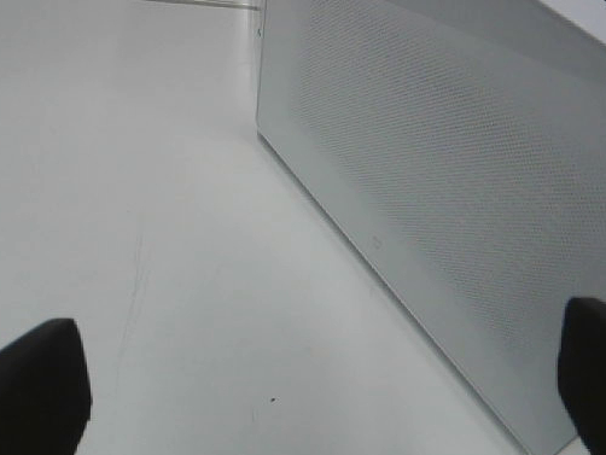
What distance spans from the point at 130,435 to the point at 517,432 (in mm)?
200

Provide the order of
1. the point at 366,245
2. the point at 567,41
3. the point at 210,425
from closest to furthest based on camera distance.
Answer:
the point at 567,41 < the point at 210,425 < the point at 366,245

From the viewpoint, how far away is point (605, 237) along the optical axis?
0.731 feet

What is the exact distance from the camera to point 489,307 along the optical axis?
29.8 centimetres

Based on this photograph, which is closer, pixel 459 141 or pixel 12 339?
pixel 459 141

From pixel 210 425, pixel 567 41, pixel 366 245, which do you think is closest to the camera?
pixel 567 41

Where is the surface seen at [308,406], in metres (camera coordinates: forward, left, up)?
(0.326, -0.003, -0.096)

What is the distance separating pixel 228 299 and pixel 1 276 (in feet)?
0.447

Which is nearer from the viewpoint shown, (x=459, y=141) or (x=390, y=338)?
(x=459, y=141)

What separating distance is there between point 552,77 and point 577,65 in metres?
0.012

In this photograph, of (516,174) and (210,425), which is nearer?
(516,174)

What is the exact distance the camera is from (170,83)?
50.6 cm

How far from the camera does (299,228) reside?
40.8cm

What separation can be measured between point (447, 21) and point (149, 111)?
29.5 cm

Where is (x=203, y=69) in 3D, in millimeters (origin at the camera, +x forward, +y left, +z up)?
(522, 87, 139)

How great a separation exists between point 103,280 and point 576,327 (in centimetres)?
31.2

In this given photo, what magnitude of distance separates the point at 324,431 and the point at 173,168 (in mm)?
221

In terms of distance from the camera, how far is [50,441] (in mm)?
109

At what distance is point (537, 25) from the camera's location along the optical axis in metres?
0.214

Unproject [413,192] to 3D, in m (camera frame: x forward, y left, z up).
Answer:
(0.318, -0.059, 0.019)

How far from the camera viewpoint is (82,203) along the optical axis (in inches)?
16.24

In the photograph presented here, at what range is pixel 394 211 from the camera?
1.120ft

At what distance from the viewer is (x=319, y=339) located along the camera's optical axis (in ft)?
1.159
